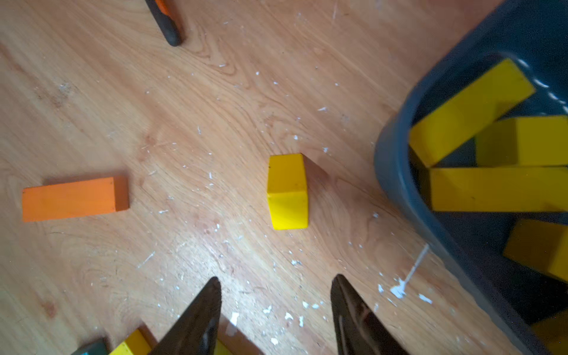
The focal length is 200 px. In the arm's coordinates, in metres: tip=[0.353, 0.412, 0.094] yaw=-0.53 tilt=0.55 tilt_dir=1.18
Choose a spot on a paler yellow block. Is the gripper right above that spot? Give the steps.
Paler yellow block: at (501, 88)
Spot straight below the gripper: (287, 245)
Error right in the picture ~ 0.150 m
Error up in the picture ~ 0.111 m
Picture right, in the arm's axes = (cos(yaw), sin(yaw)) = (cos(-0.53), sin(-0.53)) = (0.863, -0.506)
Picture up, in the arm's axes = (-sin(yaw), cos(yaw)) = (0.506, 0.863)
Move = error right * picture right + error up * picture up = 0.150 * (0.863, -0.506) + 0.111 * (0.506, 0.863) = (0.186, 0.020) m
New position = tip + move = (0.353, 0.412) + (0.186, 0.020) = (0.539, 0.432) m
Length of the move = sqrt(0.186**2 + 0.020**2) = 0.187 m
Lined up (within 0.02 m)? 0.187 >= 0.02, so no
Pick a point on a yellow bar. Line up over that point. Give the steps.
Yellow bar: at (456, 189)
Spot straight below the gripper: (287, 245)
Error right in the picture ~ 0.119 m
Error up in the picture ~ 0.046 m
Picture right, in the arm's axes = (cos(yaw), sin(yaw)) = (cos(-0.53), sin(-0.53)) = (0.863, -0.506)
Picture up, in the arm's axes = (-sin(yaw), cos(yaw)) = (0.506, 0.863)
Move = error right * picture right + error up * picture up = 0.119 * (0.863, -0.506) + 0.046 * (0.506, 0.863) = (0.126, -0.021) m
New position = tip + move = (0.353, 0.412) + (0.126, -0.021) = (0.479, 0.391) m
Length of the move = sqrt(0.126**2 + (-0.021)**2) = 0.128 m
Lined up to begin with (within 0.02 m)? 0.128 >= 0.02, so no
